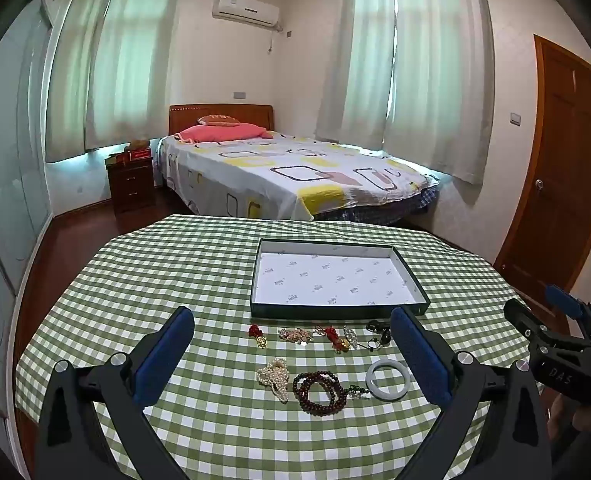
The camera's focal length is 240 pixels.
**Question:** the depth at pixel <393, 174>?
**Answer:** 1413 mm

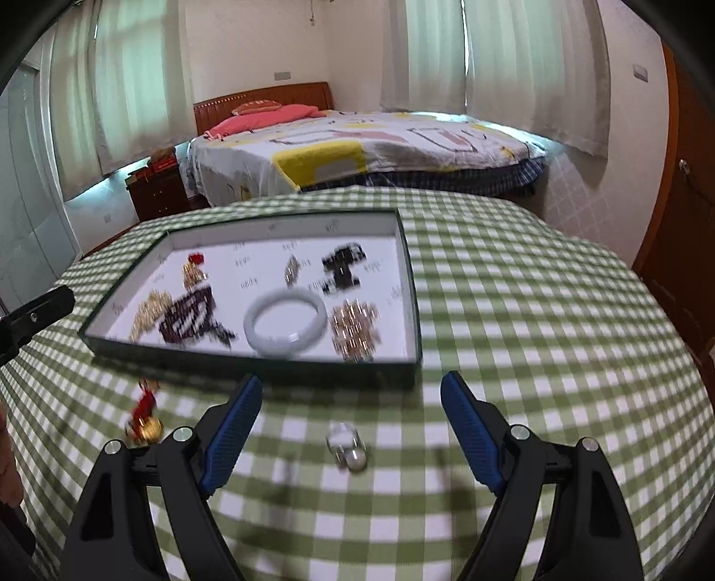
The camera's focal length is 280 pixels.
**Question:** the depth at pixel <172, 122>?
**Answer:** 1528 mm

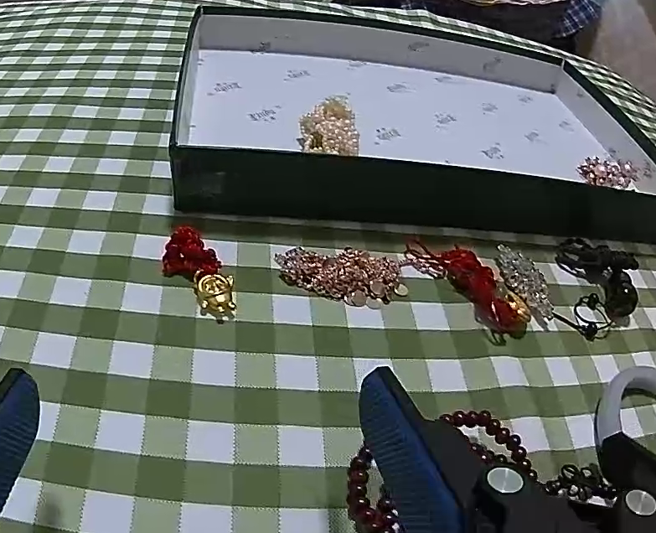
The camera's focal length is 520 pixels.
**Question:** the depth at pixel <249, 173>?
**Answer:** 216 mm

